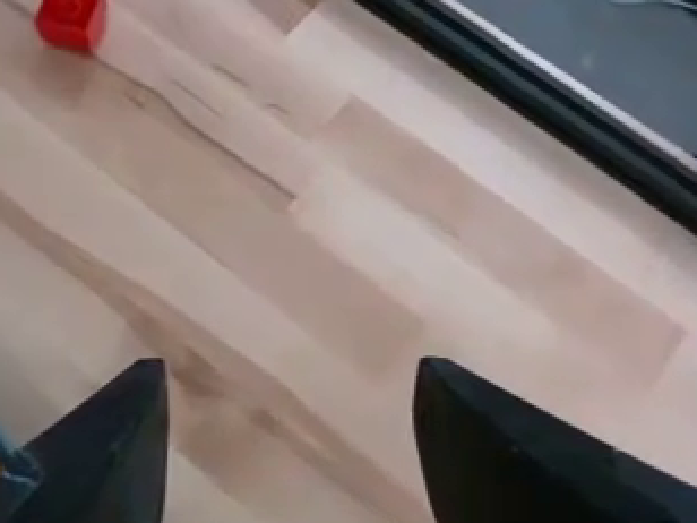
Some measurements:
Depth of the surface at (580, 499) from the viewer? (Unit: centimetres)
6.9 cm.
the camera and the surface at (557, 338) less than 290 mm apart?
no
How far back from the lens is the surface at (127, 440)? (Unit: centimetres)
Estimated at 7.5 cm.
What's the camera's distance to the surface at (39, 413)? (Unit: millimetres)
347 mm, roughly.
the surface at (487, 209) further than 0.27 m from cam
yes
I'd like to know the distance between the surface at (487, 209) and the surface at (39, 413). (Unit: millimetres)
Straight line: 264 mm.
